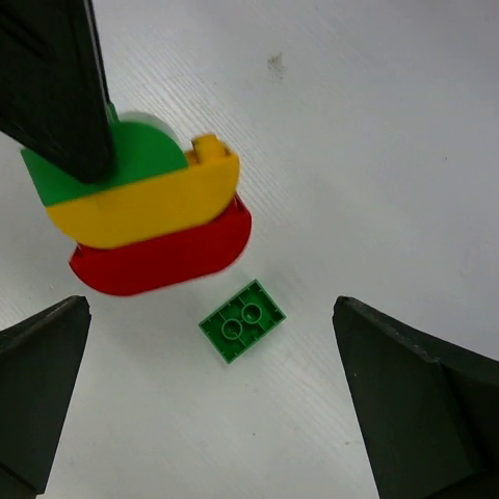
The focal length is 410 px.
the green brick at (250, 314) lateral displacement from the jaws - right: 27 mm
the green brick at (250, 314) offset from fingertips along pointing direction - 61 mm
